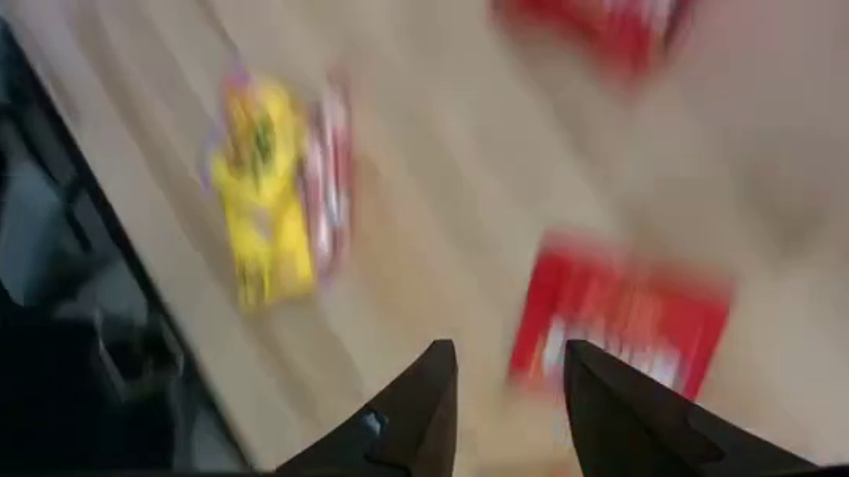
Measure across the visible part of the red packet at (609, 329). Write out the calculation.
Real size: about 8.3 cm
Endpoints: (524, 306), (711, 358)
Size in the image = sqrt((711 - 524)^2 + (358 - 306)^2) = 194 px
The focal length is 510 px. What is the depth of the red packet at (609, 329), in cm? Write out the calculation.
Distance from the camera = focal length * real size / size in the image = 510 * 8.3 / 194 = 21.8 cm
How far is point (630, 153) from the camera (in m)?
0.210
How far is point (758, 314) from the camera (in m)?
0.199
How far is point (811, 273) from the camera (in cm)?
18.8
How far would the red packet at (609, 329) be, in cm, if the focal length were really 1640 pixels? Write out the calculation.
Distance from the camera = focal length * real size / size in the image = 1640 * 8.3 / 194 = 70.2 cm
